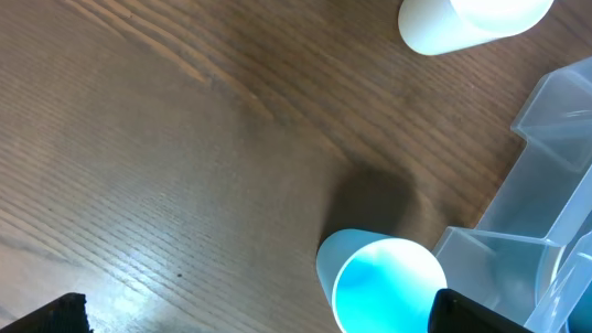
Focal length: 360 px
Determine if the cup near (455, 17) is positioned left of the end effector.

no

Seen from my wrist camera, is the cup near (455, 17) above or below my line, and how far?

up 68 mm

